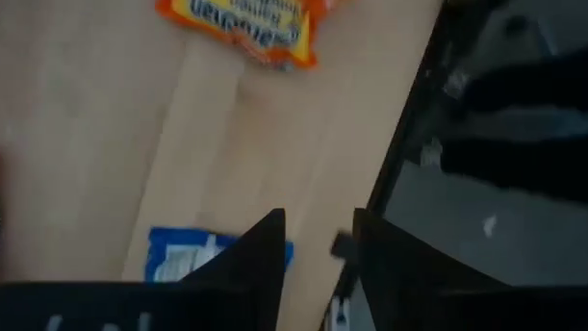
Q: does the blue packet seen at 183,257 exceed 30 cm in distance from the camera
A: Nope.
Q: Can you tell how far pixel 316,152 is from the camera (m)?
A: 0.283 m.
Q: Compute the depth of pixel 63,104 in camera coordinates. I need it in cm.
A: 23.3 cm.
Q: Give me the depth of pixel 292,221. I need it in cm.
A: 29.0 cm.
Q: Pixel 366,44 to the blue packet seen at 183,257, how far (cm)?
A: 23.8 cm.
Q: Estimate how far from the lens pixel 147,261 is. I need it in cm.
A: 25.3 cm.
